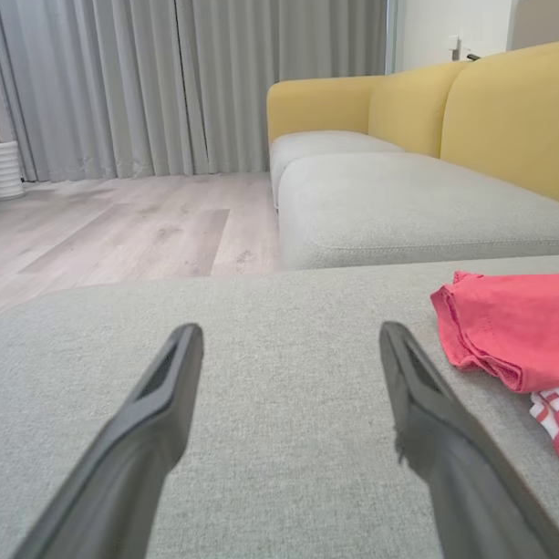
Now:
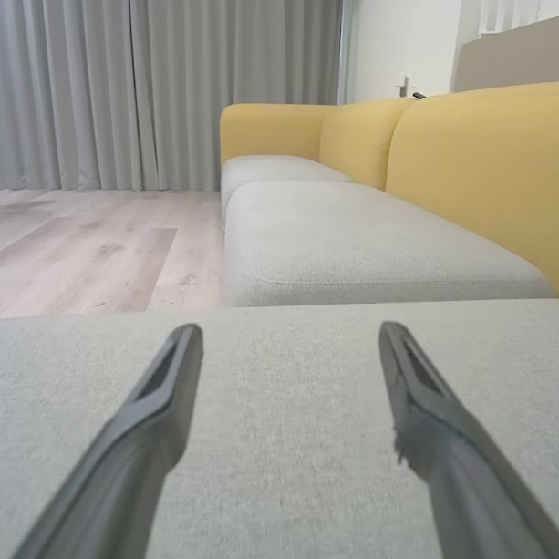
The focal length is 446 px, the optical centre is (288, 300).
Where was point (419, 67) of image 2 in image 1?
[473, 28]
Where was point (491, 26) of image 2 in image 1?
out of view
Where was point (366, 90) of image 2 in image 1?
[415, 57]
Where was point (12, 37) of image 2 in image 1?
[65, 32]
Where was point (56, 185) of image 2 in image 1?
[113, 174]
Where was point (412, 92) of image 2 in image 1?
[466, 54]
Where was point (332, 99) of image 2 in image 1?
[379, 70]
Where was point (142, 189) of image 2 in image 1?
[194, 173]
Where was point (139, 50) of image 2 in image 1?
[185, 35]
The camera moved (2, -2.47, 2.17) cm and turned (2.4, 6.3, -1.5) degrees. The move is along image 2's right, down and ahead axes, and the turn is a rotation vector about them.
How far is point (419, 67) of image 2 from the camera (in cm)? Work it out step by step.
Same point in image 1: (473, 28)
Lens distortion: too large to triangulate
Depth by eye ≈ 206.0 cm
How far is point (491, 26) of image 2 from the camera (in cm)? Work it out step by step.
Same point in image 1: out of view, so can't triangulate
Depth by eye ≈ 171.7 cm
